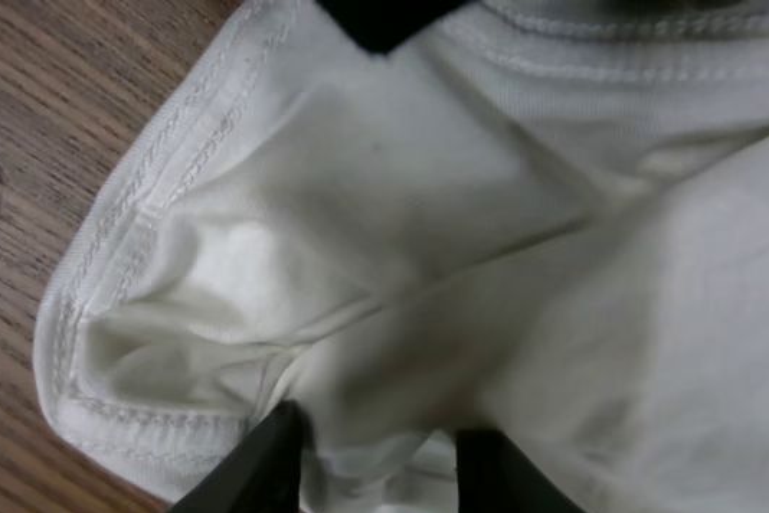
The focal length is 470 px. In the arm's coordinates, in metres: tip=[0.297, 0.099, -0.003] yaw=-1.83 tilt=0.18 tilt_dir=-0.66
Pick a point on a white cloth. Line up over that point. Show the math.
White cloth: at (494, 228)
Where the gripper would land: (377, 426)
Gap right in the image ≈ 0.021 m
Gap up in the image ≈ 0.041 m
Image right, in the arm's axes = (cos(yaw), sin(yaw)) = (cos(-1.83), sin(-1.83)) = (-0.256, -0.967)
Image up, in the arm's axes = (-sin(yaw), cos(yaw)) = (0.967, -0.256)
Move = gap right · image right + gap up · image up = 0.021 · (-0.256, -0.967) + 0.041 · (0.967, -0.256) = (0.034, -0.031) m
Target = tip + move = (0.297, 0.099) + (0.034, -0.031) = (0.331, 0.068) m
Length of the move = √(0.034² + (-0.031)²) = 0.046 m
Lined up before moving (within 0.02 m)? 0.046 ≥ 0.02, so no
